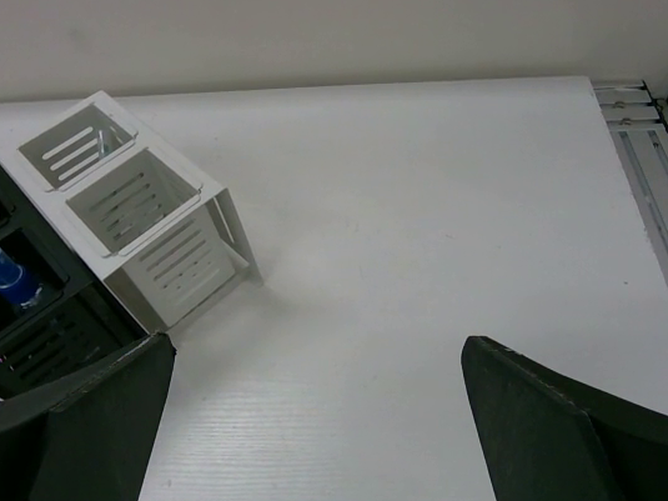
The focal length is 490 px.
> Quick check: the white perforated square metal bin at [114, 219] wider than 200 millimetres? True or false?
False.
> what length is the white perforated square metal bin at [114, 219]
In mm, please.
204 millimetres.
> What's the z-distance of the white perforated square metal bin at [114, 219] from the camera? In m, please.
0.401 metres.
